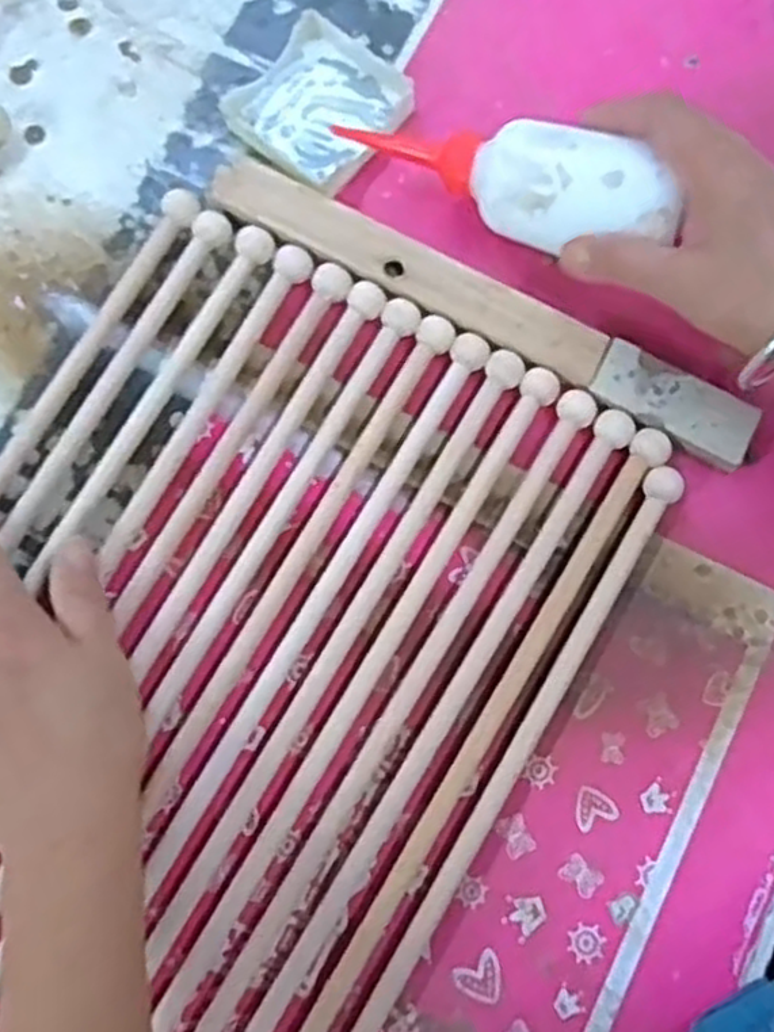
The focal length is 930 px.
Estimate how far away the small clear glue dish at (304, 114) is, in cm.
48.7
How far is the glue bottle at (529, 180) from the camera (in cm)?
45.0
